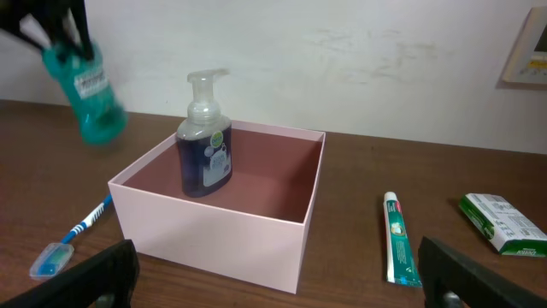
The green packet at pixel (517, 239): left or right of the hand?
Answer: right
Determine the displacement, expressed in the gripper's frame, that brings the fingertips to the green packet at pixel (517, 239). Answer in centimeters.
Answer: right: 28 centimetres / down: 15 centimetres / forward: 17 centimetres
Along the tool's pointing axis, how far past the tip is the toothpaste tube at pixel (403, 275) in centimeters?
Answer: 14 centimetres
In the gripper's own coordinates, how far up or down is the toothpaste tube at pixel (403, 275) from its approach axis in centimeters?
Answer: down: 16 centimetres
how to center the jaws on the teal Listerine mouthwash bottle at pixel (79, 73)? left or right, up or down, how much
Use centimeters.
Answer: left: 25 centimetres / up: 2 centimetres
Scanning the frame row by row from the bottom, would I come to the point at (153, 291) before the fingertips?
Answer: yes
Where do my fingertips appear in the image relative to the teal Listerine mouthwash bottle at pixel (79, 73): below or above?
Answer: below
